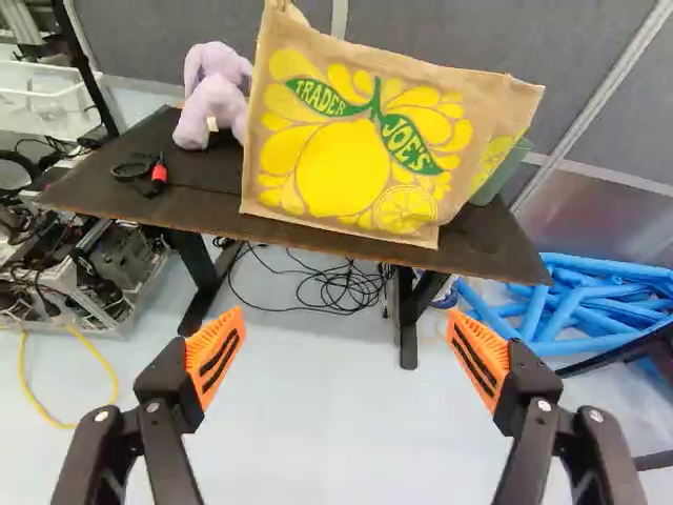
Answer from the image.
How much more distant from the viewpoint is the purple plush toy at (213, 96) than the point at (74, 488)? A rough figure will do. Write numbers in words.
=> twenty-one inches
What distance is the dark table at (127, 209) from the camera at? A rough figure will do. Write numbers in words.
=> twenty inches
The point at (618, 256) is further than the tan bag at (347, 146) by how much? A rough figure will do. Write numbers in words.
=> thirty-three inches
Quick one: the point at (415, 174) nearer the lens than the point at (240, 76)? (yes/no)
=> yes
what is distance between the purple plush toy at (213, 96) and the dark table at (127, 209)
A rough figure will do. Write numbers in words.
=> fourteen inches
Distance from camera: which is greater, the point at (567, 123) or the point at (531, 392)?
=> the point at (567, 123)
